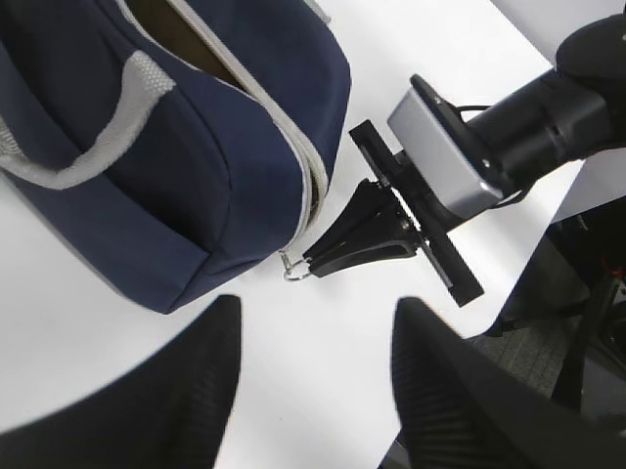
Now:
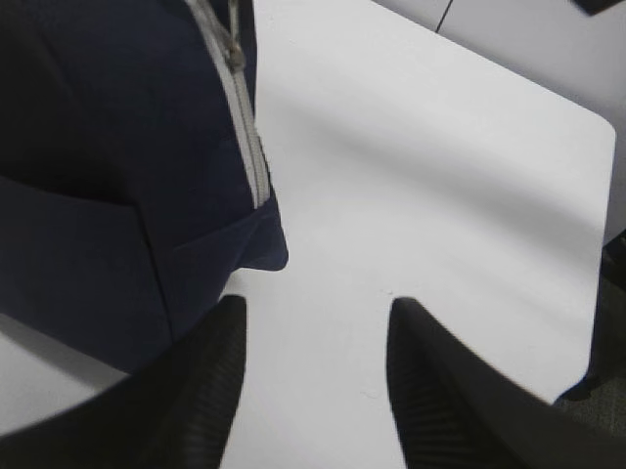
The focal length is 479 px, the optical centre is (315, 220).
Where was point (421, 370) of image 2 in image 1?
on the gripper
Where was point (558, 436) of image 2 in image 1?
on the gripper
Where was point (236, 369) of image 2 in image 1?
on the gripper
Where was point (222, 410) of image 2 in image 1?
on the gripper
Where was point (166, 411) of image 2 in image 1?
on the gripper
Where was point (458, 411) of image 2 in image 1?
on the gripper
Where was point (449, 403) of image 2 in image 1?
on the gripper
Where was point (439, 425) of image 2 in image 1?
on the gripper
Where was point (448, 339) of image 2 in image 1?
on the gripper
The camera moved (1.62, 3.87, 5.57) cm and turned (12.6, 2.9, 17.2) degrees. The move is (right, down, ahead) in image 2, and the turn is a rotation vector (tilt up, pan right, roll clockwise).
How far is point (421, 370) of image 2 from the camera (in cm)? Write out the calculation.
Same point in image 1: it moves with the camera, so can't triangulate
Depth ≈ 10.5 cm
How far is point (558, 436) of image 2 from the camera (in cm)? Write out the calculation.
Same point in image 1: it moves with the camera, so can't triangulate
Depth ≈ 6.6 cm
